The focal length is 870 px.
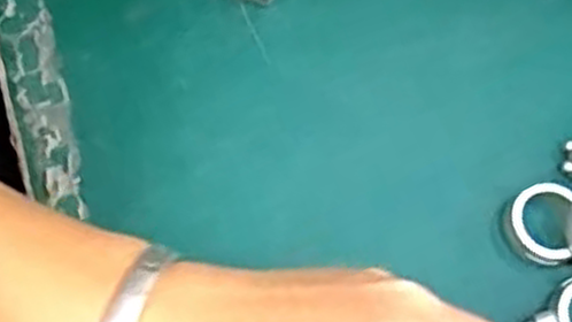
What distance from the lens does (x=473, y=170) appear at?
0.30m

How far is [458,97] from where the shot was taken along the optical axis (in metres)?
0.31

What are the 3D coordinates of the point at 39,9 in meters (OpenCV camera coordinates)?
(-0.090, -0.055, 0.311)

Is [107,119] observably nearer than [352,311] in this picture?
No

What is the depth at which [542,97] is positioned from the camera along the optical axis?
31.4cm

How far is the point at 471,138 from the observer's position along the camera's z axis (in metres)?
0.31

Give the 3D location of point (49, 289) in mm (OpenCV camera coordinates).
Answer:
(-59, 32, 213)

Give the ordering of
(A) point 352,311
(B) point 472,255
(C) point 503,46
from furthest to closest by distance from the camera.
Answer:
(C) point 503,46, (B) point 472,255, (A) point 352,311

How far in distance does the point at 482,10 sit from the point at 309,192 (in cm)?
9.8

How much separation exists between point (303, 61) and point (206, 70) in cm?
3.6

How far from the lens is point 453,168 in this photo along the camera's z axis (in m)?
0.30

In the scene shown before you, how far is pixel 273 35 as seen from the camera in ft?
1.04

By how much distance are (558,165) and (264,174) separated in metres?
0.10

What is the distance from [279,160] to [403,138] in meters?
0.04

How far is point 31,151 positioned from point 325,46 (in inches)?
4.39

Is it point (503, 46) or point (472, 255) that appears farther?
point (503, 46)

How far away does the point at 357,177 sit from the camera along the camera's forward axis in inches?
11.74

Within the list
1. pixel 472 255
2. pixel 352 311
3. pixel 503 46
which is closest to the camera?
pixel 352 311

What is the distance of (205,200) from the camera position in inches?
11.54

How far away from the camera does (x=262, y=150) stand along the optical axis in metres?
0.30

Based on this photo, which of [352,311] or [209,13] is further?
[209,13]

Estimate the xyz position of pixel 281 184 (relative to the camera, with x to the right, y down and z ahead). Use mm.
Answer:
(-2, 8, 297)

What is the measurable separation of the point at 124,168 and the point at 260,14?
77 mm
